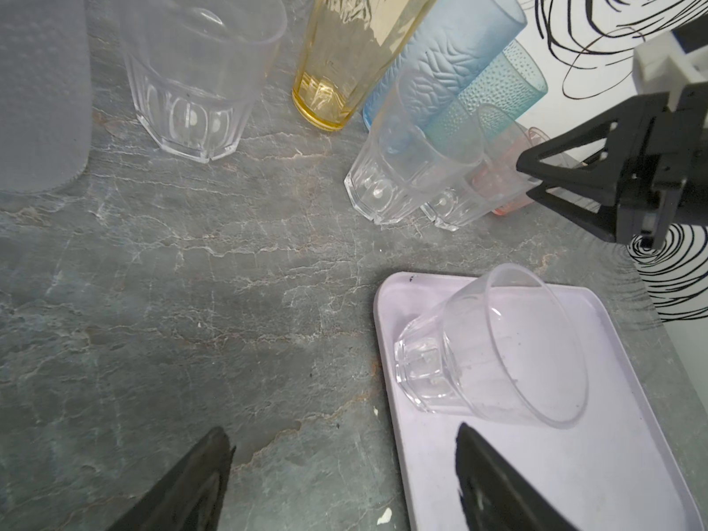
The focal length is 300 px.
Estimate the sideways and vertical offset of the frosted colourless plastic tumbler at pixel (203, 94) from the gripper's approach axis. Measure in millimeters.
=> 76 mm left, 95 mm up
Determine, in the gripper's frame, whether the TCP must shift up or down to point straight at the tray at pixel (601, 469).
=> down
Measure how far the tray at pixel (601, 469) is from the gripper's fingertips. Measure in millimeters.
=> 346 mm
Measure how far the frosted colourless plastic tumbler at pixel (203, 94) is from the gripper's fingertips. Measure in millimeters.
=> 177 mm
